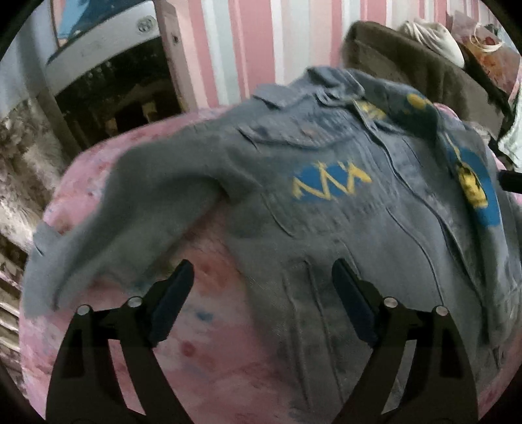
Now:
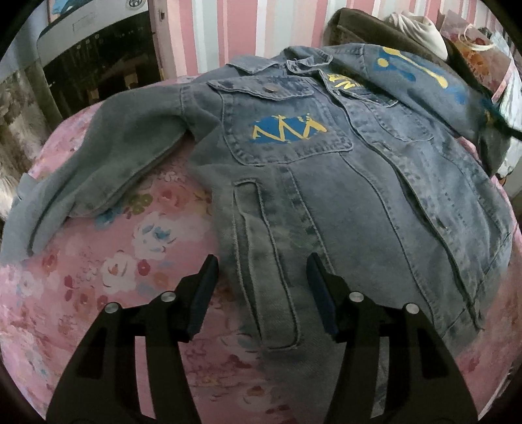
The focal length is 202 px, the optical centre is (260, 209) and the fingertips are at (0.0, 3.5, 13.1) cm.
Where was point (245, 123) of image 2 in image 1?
[285, 176]
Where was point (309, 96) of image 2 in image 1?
[350, 138]
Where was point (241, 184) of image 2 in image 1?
[290, 264]
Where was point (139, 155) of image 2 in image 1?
[168, 223]
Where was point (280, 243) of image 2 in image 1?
[334, 326]
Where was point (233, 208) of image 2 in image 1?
[282, 295]
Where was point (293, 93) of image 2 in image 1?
[332, 134]
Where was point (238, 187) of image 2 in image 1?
[287, 267]
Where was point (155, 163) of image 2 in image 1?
[187, 231]
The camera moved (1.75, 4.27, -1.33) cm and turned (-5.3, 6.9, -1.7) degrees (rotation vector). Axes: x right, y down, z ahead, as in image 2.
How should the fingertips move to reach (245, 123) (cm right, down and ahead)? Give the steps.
In image 1: (285, 176)
Lens distortion: too large to triangulate
Depth ≈ 18.4 cm
Right of the camera ≈ -1.5 cm
Down from the camera ≈ -8.3 cm
Offset = (right, down, depth) - fingertips = (-1.5, -8.3, 18.4) - (0.0, 3.5, 13.1) = (-1.5, -11.8, 5.3) cm
Would the fingertips close on that exact spot? no
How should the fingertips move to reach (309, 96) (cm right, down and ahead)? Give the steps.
In image 1: (350, 138)
Lens distortion: too large to triangulate
Depth ≈ 21.7 cm
Right of the camera ≈ 6.0 cm
Down from the camera ≈ -13.9 cm
Offset = (right, down, depth) - fingertips = (6.0, -13.9, 21.7) - (0.0, 3.5, 13.1) = (6.0, -17.4, 8.6) cm
Would the fingertips close on that exact spot? no
